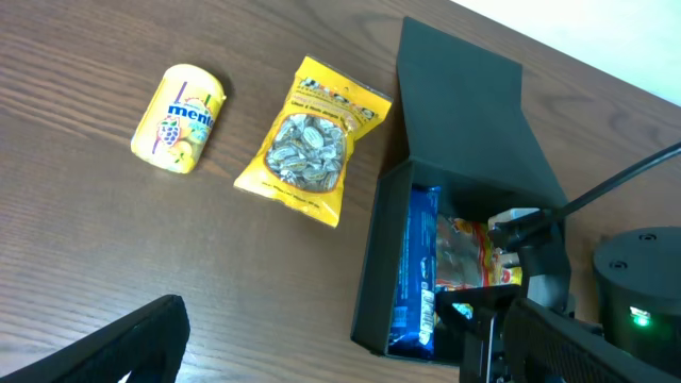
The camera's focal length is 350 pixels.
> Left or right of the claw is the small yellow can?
left
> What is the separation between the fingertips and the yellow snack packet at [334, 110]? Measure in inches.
11.6
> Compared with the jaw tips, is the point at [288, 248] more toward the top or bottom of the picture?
top
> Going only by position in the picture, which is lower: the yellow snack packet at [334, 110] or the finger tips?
the finger tips
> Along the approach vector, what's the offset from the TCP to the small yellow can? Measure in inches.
9.1
